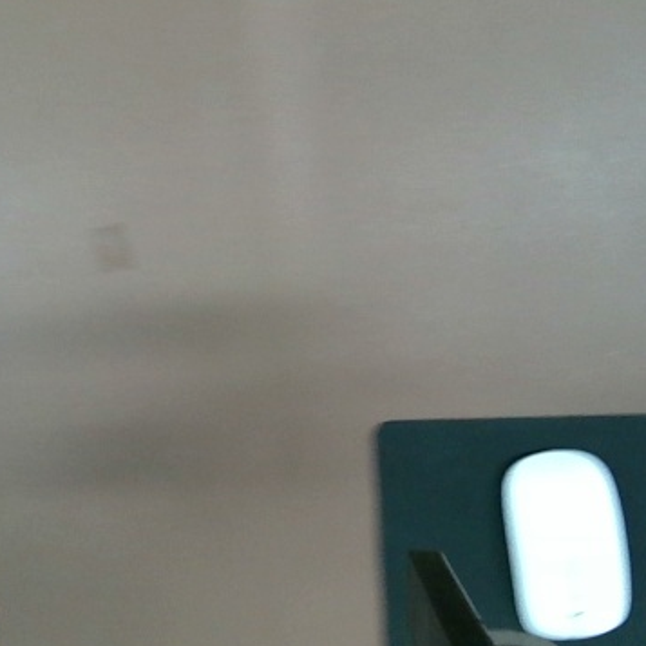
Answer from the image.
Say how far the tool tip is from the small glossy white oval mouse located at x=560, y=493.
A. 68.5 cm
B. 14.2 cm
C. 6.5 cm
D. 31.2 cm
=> D.
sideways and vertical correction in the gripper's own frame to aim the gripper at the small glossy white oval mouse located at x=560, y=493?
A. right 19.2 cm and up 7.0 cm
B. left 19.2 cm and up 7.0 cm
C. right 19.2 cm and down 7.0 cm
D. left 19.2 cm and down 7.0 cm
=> C.
